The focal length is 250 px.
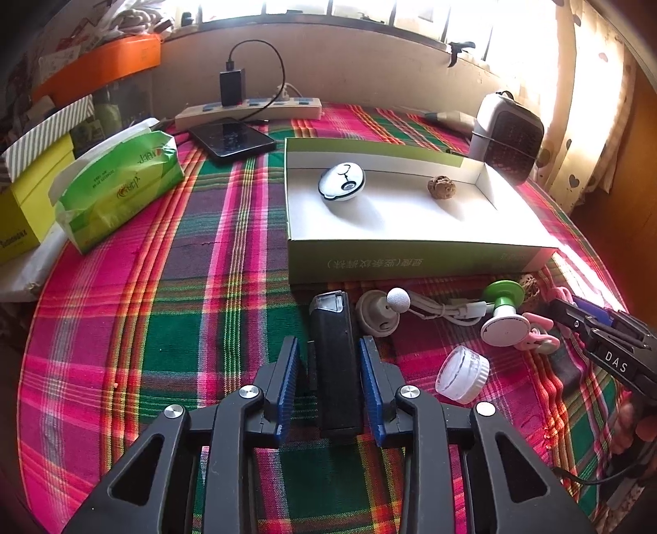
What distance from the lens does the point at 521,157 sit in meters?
0.259

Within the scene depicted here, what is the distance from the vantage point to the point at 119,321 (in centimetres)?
11.9

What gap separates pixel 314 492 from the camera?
8.4 cm

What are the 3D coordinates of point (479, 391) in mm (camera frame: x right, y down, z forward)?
(72, 53, 97)

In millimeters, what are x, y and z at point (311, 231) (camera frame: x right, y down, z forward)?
(-12, -35, 179)

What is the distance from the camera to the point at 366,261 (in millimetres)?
140

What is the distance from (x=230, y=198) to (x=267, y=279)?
0.328ft

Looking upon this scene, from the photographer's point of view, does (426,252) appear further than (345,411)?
Yes

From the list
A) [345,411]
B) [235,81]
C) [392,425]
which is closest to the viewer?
[392,425]

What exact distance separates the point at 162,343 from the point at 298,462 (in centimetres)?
9.6

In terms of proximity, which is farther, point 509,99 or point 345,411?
point 509,99

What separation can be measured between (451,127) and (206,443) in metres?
0.611

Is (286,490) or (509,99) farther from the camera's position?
(509,99)

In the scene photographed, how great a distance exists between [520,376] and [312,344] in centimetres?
13.9

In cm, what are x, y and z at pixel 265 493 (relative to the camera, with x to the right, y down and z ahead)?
(-2.8, 9.6, 8.1)

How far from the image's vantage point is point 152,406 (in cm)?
9.6

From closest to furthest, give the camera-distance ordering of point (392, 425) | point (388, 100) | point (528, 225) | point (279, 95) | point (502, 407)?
1. point (392, 425)
2. point (502, 407)
3. point (528, 225)
4. point (279, 95)
5. point (388, 100)

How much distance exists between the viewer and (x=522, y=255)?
16.0 cm

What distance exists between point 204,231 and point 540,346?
0.259 m

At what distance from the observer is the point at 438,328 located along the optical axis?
142mm

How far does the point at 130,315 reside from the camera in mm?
124

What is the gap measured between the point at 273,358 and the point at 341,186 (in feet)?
0.459

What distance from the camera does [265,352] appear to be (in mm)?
124
